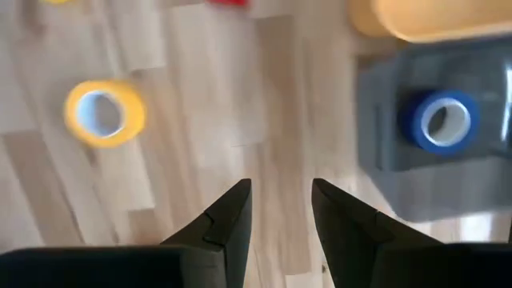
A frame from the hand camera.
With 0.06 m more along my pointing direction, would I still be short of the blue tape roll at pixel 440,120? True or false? true
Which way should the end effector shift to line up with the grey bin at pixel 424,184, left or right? Going by the photo, right.
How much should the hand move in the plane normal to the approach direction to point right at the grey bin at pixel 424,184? The gripper should go 0.175 m right and 0.090 m down.
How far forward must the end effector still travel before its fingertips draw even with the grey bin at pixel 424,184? I'd say 0.162 m.
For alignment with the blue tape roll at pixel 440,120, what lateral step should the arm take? 0.168 m right, more or less.
